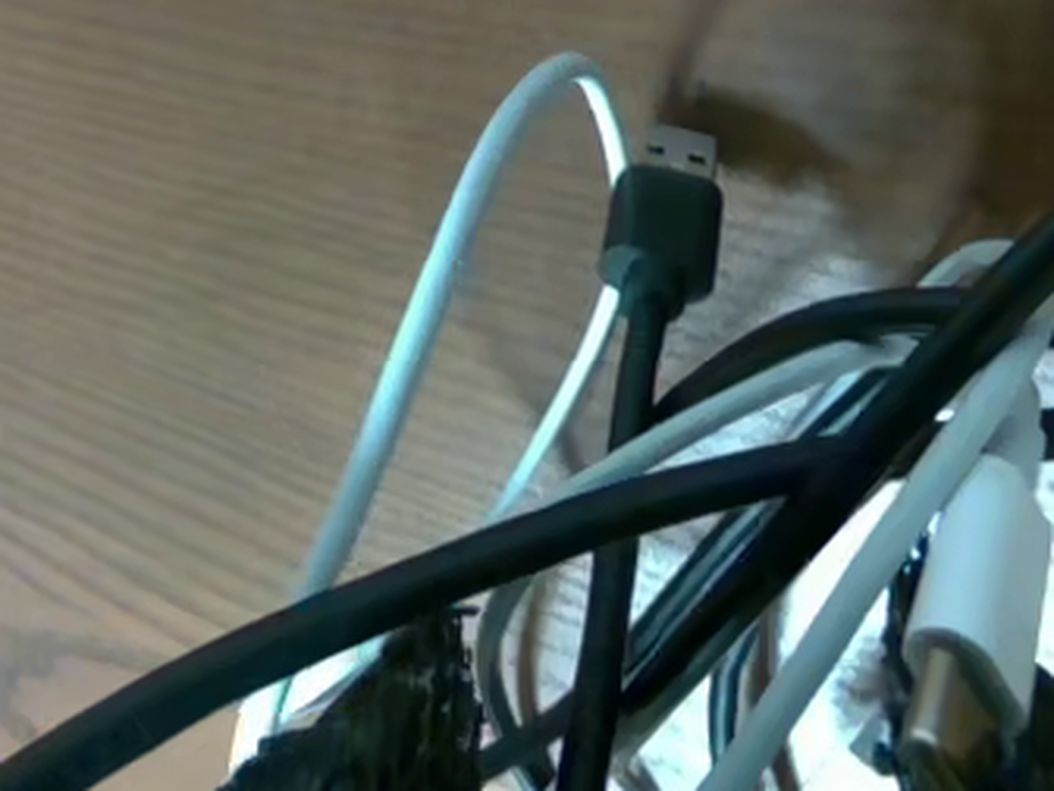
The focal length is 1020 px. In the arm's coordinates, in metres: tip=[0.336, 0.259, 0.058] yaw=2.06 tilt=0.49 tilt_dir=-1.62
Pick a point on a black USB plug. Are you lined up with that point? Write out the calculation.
Black USB plug: at (660, 183)
Where the gripper would land: (834, 474)
Offset right in the image ≈ -0.019 m
Offset up in the image ≈ 0.044 m
Image right, in the arm's axes = (cos(yaw), sin(yaw)) = (cos(2.06), sin(2.06)) = (-0.470, 0.883)
Image up, in the arm's axes = (-sin(yaw), cos(yaw)) = (-0.883, -0.470)
Move = offset right · image right + offset up · image up = -0.019 · (-0.470, 0.883) + 0.044 · (-0.883, -0.470) = (-0.030, -0.037) m
Target = tip + move = (0.336, 0.259) + (-0.030, -0.037) = (0.306, 0.222) m
Length of the move = √((-0.030)² + (-0.037)²) = 0.048 m
Lined up (within 0.02 m)? 0.048 ≥ 0.02, so no
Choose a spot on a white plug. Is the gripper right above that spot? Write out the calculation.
White plug: at (989, 557)
Where the gripper would land: (834, 474)
Offset right in the image ≈ 0.029 m
Offset up in the image ≈ 0.018 m, ignoring height (the point only appears below the landing spot because of the viewpoint)
Image right, in the arm's axes = (cos(yaw), sin(yaw)) = (cos(2.06), sin(2.06)) = (-0.470, 0.883)
Image up, in the arm's axes = (-sin(yaw), cos(yaw)) = (-0.883, -0.470)
Move = offset right · image right + offset up · image up = 0.029 · (-0.470, 0.883) + 0.018 · (-0.883, -0.470) = (-0.030, 0.017) m
Target = tip + move = (0.336, 0.259) + (-0.030, 0.017) = (0.306, 0.276) m
Length of the move = √((-0.030)² + 0.017²) = 0.034 m
Lined up (within 0.02 m)? 0.034 ≥ 0.02, so no
